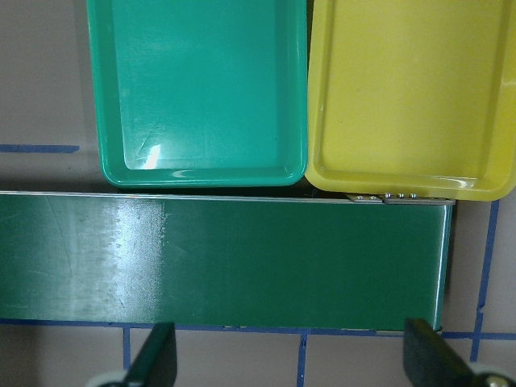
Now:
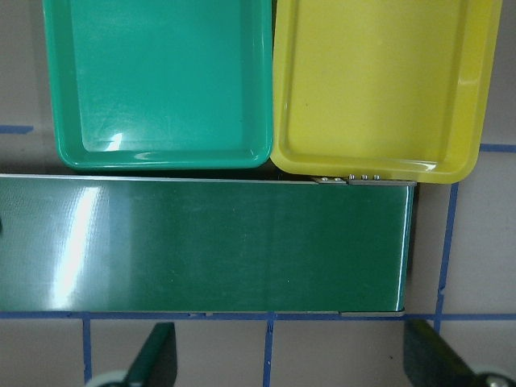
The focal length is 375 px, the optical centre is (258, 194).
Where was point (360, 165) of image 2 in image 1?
[397, 183]
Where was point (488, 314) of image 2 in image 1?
out of view
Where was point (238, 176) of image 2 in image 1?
[271, 192]
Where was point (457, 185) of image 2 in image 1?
[498, 202]
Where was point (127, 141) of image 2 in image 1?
[166, 159]
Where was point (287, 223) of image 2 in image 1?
[320, 241]
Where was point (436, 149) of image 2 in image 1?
[476, 165]
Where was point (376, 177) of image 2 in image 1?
[413, 196]
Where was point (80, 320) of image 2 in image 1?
[120, 329]
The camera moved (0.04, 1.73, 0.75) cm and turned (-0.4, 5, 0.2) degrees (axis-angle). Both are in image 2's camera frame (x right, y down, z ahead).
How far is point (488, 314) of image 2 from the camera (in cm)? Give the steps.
In image 1: out of view, so can't triangulate
Depth by eye ≈ 54.1 cm
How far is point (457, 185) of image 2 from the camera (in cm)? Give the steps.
In image 1: (498, 202)
Lens distortion: small
Corrected for the turn = (498, 202) rotated by (0.4, -5, -0.2) degrees = (454, 198)
Parallax in y = 198 - 185 = 13 px
Pixels from centre = 198 - 194 = 4 px
Depth = (focal length · move down - pixels from centre · move ahead) / parallax = (375 · 1.73 - 4 · 0.75) / 13 = (648.75 - 3) / 13 = 645.75 / 13 = 49.7 cm
